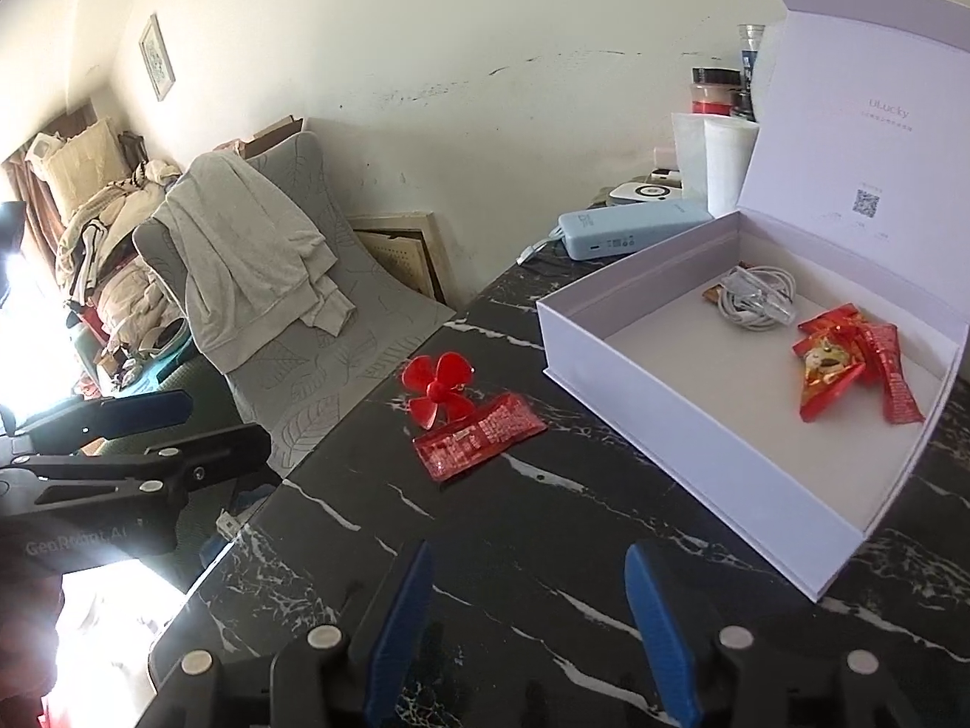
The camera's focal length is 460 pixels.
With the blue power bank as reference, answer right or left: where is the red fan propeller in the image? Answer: left
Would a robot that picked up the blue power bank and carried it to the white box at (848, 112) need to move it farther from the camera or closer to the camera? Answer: closer
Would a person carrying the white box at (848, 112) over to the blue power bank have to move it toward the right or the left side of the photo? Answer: left
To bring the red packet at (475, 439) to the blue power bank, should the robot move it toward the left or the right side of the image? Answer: right
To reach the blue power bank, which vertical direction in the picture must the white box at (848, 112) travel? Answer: down
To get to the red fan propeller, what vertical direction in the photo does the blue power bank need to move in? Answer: down
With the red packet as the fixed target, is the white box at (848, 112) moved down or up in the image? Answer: down
